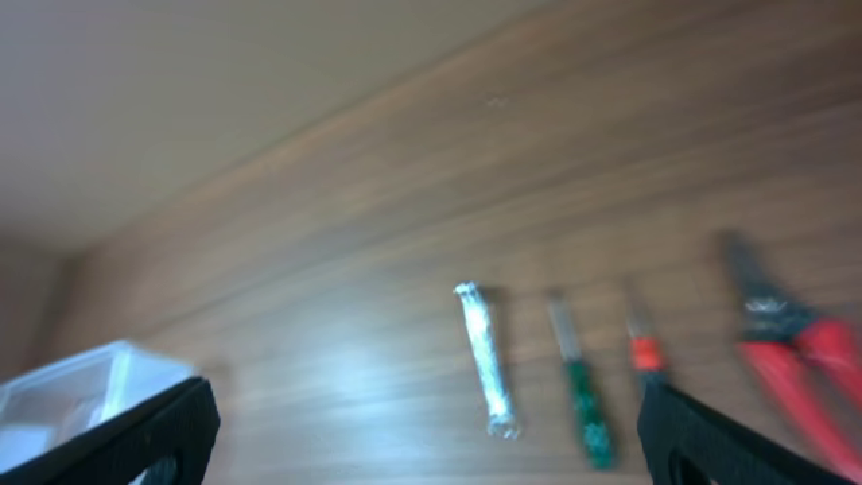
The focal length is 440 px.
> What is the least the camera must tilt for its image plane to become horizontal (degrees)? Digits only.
38
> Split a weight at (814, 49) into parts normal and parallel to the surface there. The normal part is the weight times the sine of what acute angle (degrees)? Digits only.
90
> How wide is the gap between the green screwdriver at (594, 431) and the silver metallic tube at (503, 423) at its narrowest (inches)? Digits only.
1.8
